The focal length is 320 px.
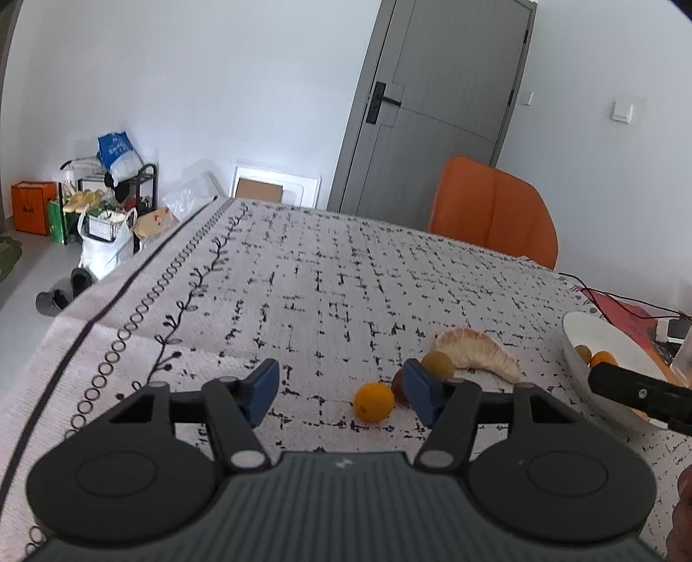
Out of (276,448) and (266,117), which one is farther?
(266,117)

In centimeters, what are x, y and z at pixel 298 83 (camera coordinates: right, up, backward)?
(-22.6, 103.6, -137.1)

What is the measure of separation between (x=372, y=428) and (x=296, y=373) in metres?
0.06

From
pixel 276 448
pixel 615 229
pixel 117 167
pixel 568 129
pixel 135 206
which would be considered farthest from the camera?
pixel 135 206

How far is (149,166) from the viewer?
145.7 cm

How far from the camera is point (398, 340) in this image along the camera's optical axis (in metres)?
0.27

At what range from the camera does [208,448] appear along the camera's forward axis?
0.463ft

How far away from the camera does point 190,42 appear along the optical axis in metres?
1.16

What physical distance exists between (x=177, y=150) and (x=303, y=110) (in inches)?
28.33

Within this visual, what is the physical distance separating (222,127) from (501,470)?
178.3 cm

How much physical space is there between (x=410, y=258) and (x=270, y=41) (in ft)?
4.99

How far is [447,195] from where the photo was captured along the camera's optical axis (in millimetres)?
717

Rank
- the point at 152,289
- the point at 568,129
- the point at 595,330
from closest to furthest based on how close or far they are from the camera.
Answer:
the point at 152,289, the point at 595,330, the point at 568,129

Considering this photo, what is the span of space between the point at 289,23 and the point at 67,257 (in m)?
1.75

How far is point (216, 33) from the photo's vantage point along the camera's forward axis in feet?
3.81

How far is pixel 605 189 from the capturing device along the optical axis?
2.845 ft

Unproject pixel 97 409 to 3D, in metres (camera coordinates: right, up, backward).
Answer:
(-0.141, -0.069, -0.135)

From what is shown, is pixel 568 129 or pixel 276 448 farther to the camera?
pixel 568 129

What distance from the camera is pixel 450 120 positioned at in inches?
59.16

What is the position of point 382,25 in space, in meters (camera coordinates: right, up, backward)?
(0.199, 1.335, -1.210)

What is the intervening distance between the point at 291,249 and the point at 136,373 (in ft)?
0.76

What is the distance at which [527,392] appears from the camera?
0.08m

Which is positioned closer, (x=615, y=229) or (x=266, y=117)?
(x=615, y=229)
